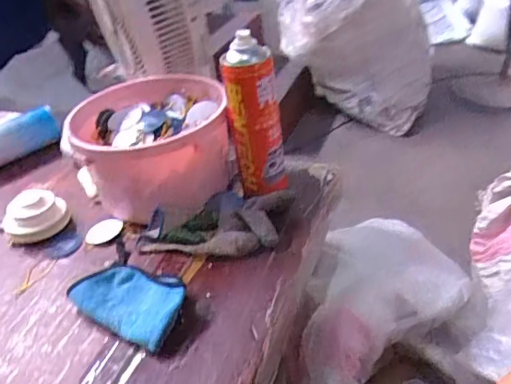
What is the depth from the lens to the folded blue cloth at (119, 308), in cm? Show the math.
Edge pixels: (76, 281), (172, 328)
Actual size across the view ≈ 12.2 cm
Size in pixels = sqrt((172 - 76)^2 + (328 - 281)^2) = 107 px
Focal length ≈ 510 px
Depth = focal length * actual size / size in pixels = 510 * 12.2 / 107 = 58.1 cm
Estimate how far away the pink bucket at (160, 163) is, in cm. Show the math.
Edge pixels: (60, 149), (229, 149)
Actual size across the view ≈ 24.8 cm
Size in pixels = 229 - 60 = 169 px
Depth = focal length * actual size / size in pixels = 510 * 24.8 / 169 = 74.8 cm
